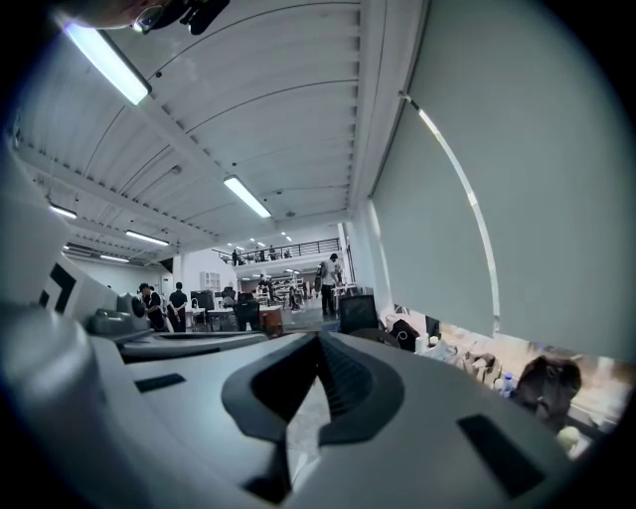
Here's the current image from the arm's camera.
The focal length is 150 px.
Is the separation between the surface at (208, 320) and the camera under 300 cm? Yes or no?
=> No.
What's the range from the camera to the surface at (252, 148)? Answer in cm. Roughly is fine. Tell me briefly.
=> From the viewpoint of this photo, the surface at (252, 148) is 149 cm away.
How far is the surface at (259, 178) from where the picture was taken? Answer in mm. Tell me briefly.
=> The distance between the lens and the surface at (259, 178) is 2033 mm.
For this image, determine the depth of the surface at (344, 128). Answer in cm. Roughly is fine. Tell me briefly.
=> The z-distance from the camera to the surface at (344, 128) is 141 cm.
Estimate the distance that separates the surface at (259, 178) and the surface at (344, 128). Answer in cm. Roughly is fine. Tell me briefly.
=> Going straight from the surface at (259, 178) to the surface at (344, 128) covers 137 cm.
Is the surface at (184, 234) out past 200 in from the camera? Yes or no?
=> No.
